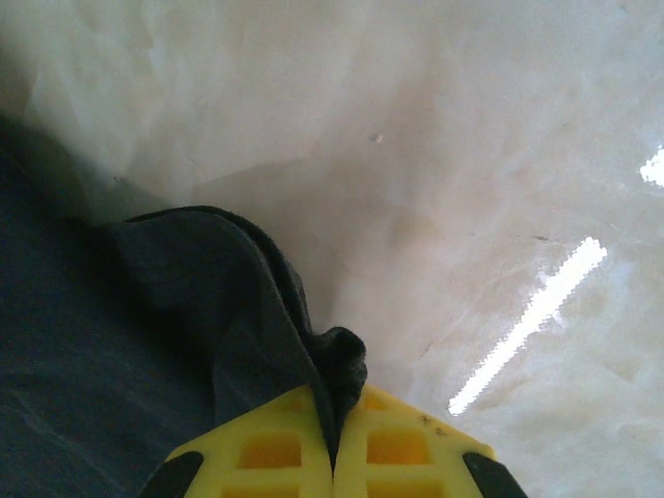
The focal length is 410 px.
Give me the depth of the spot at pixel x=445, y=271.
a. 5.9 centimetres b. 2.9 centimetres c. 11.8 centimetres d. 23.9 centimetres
c
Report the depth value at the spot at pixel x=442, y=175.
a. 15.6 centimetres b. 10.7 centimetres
b
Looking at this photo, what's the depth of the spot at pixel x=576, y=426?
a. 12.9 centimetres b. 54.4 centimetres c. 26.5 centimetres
a
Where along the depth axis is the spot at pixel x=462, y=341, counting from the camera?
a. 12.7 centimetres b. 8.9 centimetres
a
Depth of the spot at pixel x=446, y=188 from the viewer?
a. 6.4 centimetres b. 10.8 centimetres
b
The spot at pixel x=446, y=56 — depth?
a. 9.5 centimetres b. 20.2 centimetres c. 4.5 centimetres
a
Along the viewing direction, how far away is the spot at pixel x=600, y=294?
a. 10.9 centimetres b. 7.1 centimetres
a
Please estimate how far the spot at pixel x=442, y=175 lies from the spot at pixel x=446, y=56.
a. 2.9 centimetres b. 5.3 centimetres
a
